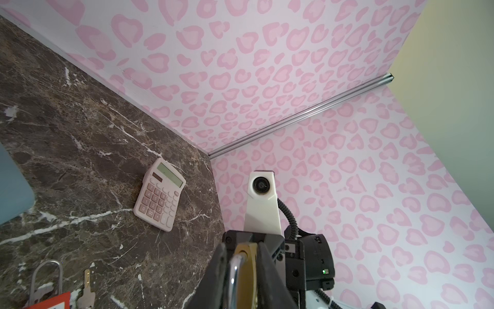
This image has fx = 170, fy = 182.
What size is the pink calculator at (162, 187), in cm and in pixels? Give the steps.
Real size ≈ 14.8 cm
Opposite edges: (151, 223), (170, 164)
Apparent size = √((170 − 151)² + (223 − 164)²) = 62 px
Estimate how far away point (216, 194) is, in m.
0.833
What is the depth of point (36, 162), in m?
0.251
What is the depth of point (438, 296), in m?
0.592
